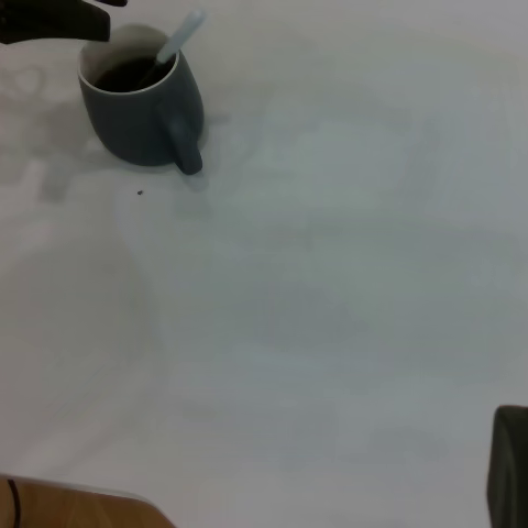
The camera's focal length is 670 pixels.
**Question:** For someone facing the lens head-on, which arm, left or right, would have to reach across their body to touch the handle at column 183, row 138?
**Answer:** left

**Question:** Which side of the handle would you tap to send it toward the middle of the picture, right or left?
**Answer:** left

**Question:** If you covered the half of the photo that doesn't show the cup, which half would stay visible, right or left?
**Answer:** left

